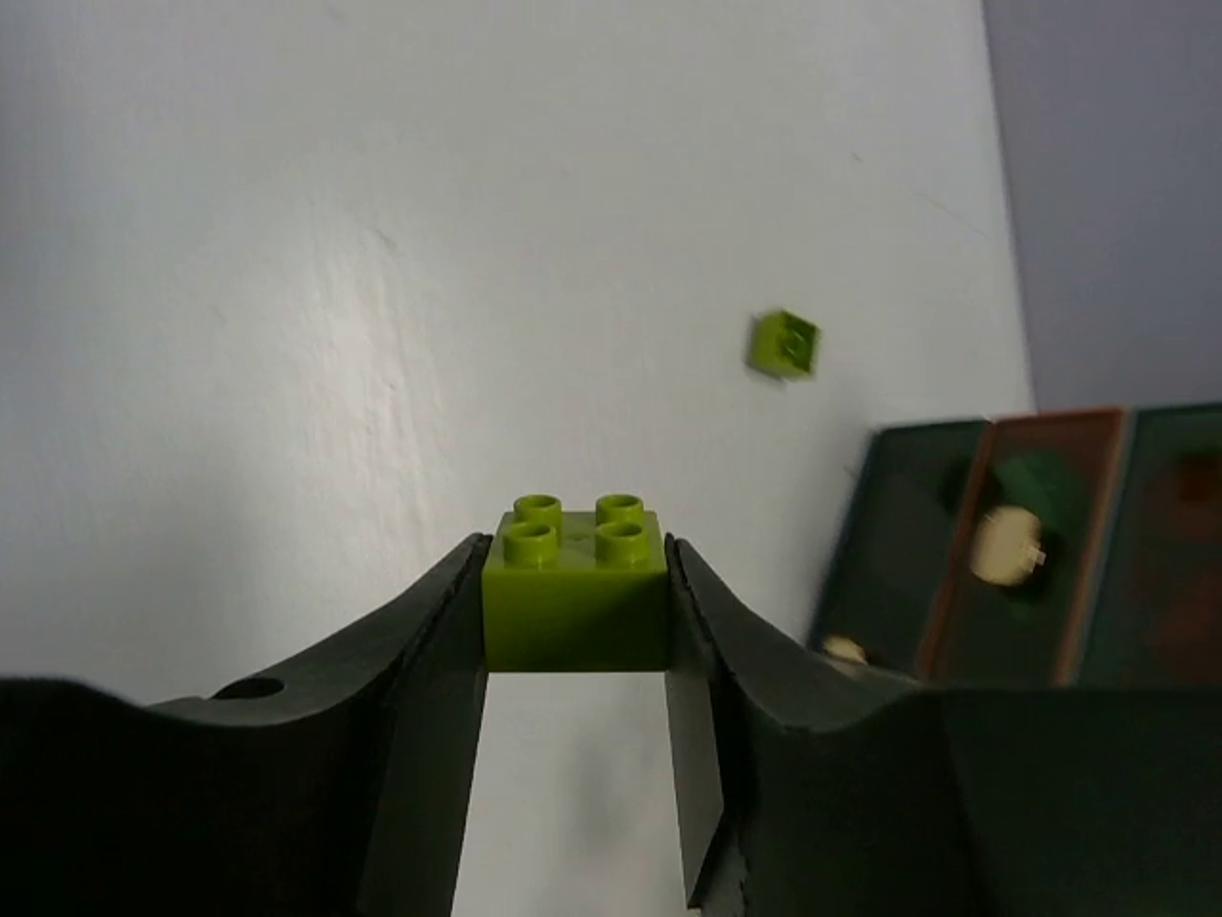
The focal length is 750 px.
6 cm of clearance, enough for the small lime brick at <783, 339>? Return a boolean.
True
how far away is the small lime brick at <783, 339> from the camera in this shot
43.1 cm.
